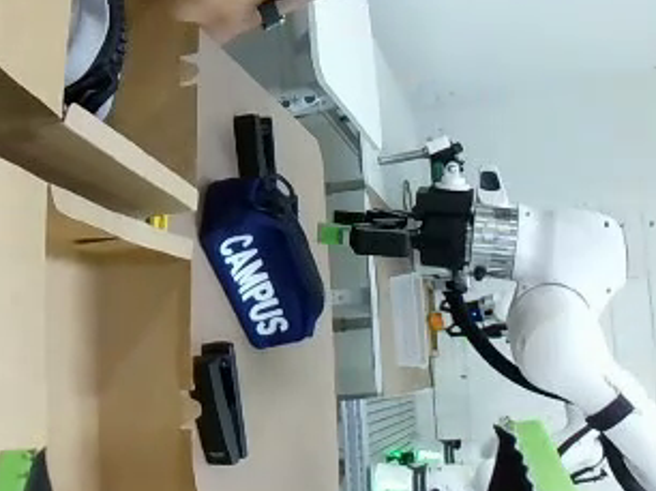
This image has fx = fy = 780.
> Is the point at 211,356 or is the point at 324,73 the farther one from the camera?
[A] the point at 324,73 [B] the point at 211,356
A
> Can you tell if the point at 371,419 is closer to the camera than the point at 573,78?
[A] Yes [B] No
A
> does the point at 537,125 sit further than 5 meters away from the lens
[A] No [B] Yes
A
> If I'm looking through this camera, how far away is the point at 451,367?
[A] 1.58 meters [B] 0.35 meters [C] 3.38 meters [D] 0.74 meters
C
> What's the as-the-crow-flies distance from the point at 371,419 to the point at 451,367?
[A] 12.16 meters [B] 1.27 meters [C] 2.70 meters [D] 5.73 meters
B
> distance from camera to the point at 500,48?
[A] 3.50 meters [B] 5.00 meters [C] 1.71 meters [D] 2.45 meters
A
